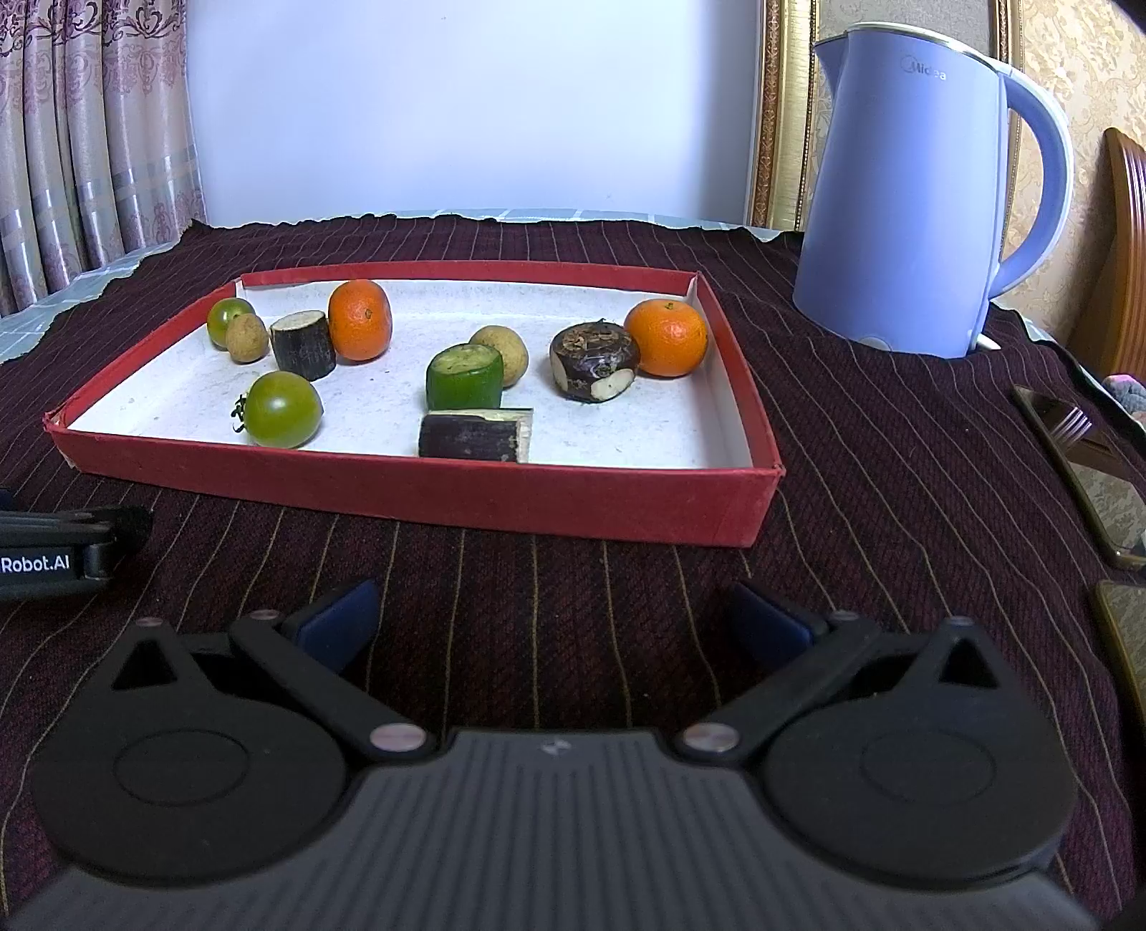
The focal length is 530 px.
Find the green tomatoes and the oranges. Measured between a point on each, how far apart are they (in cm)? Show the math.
Green tomatoes: at (283, 409), depth ≈ 19.2 cm
Oranges: at (666, 338), depth ≈ 23.8 cm
Offset across the image ≈ 16.3 cm
Depth offset = 23.8 − 19.2 = 4.6 cm
Total distance = √(offset across the image² + depth offset²) = √(16.3² + 4.6²) = 16.9 cm
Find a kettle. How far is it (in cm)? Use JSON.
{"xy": [909, 200], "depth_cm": 25.0}
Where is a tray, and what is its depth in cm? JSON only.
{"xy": [430, 494], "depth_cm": 16.2}
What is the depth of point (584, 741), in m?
0.056
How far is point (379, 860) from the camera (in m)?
0.037
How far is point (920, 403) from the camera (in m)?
0.244
